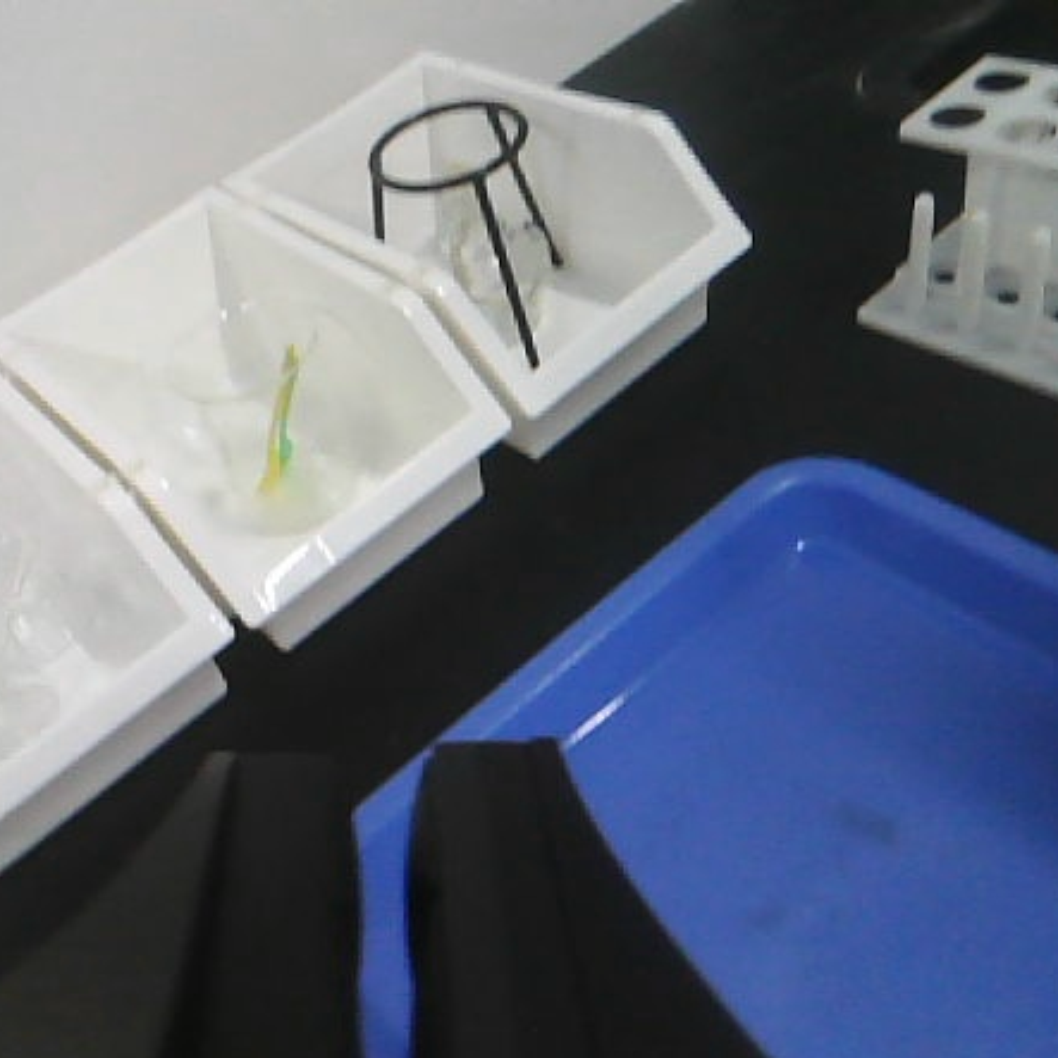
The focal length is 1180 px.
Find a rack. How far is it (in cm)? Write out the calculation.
Position in the image: (1037, 201)
Endpoints: (1013, 380), (1045, 64)
Size in pixels = √((1045 − 1013)² + (380 − 64)²) = 318 px
Physical size ≈ 14.5 cm
Depth = focal length × physical size ÷ size in pixels = 1180 × 14.5 ÷ 318 = 53.8 cm
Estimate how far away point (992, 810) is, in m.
0.418
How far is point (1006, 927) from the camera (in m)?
0.390
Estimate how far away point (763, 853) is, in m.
0.434
